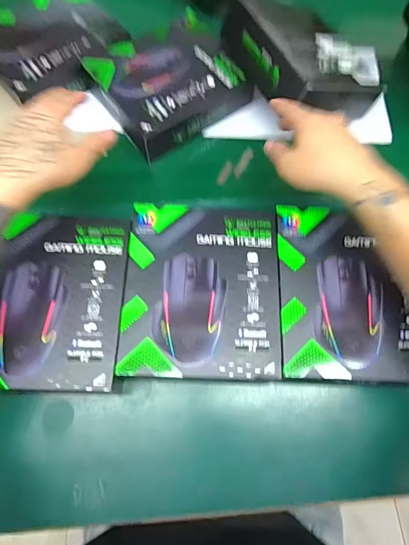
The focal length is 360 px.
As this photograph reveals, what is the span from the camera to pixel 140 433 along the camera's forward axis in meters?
0.368

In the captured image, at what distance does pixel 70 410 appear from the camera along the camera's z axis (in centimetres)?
37.3

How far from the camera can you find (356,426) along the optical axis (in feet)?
1.230

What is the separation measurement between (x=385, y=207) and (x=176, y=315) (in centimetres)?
21.0

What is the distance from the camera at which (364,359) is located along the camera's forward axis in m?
0.344

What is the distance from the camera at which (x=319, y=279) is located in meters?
0.369

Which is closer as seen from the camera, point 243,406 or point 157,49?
point 243,406

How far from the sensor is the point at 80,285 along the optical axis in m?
0.363

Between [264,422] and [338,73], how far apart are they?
17.16 inches

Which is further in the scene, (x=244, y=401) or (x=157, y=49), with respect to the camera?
(x=157, y=49)

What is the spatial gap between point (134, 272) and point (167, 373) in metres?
0.108

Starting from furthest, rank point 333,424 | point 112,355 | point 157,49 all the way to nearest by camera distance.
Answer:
point 157,49
point 333,424
point 112,355

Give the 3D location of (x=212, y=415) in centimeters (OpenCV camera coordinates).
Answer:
(0.9, 15.0, 37.6)

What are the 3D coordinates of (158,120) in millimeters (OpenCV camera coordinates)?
(-58, -193, 455)

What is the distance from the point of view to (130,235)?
383 millimetres

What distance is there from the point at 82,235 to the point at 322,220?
0.854 feet

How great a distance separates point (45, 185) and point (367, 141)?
0.440 metres

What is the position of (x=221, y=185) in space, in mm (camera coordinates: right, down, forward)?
(23, -119, 488)

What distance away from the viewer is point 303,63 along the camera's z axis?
0.427m

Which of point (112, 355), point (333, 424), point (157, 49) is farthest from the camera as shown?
point (157, 49)

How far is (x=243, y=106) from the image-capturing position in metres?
0.514

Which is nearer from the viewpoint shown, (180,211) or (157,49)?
(180,211)

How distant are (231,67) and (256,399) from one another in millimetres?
423
